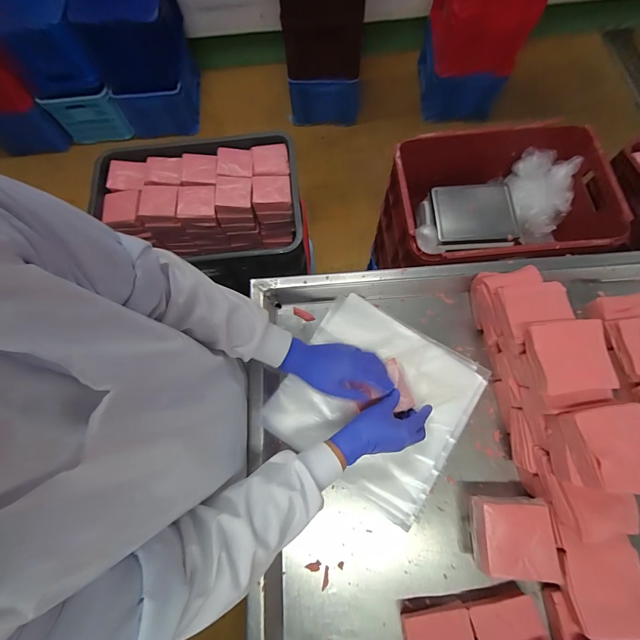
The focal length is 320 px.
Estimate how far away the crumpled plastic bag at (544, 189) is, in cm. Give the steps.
Edges: (533, 147), (533, 244)
Real size: about 27.1 cm
Size in pixels = 244 - 147 = 97 px
Depth = focal length * real size / size in pixels = 320 * 27.1 / 97 = 89.4 cm
